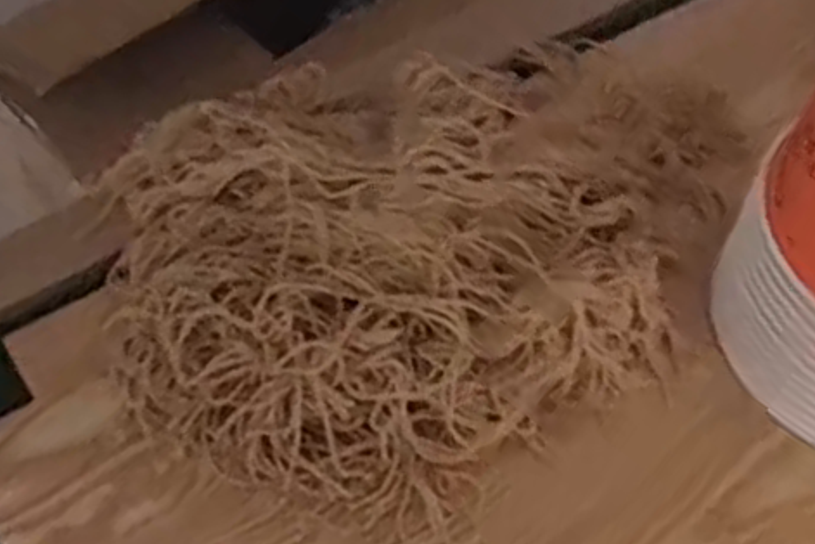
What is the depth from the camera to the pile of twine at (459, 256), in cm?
59.4
